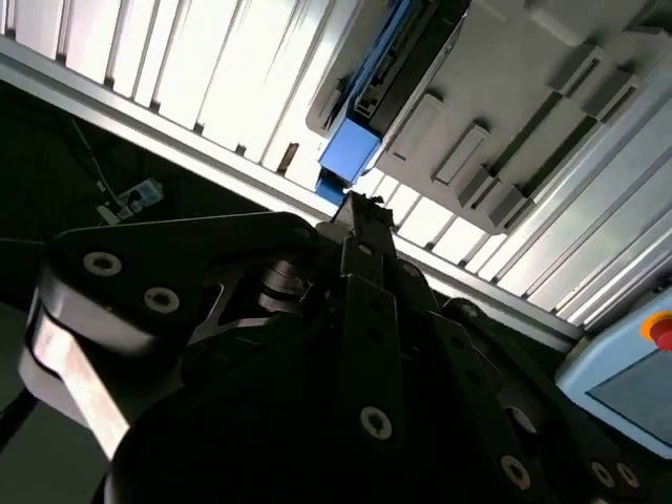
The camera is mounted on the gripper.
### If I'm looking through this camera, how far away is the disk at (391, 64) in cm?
18.1 cm

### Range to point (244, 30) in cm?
31.7 cm

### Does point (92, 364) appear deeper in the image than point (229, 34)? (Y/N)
N

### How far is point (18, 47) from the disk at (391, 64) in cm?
32.8 cm

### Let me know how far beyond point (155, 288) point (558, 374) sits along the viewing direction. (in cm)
38.1 cm

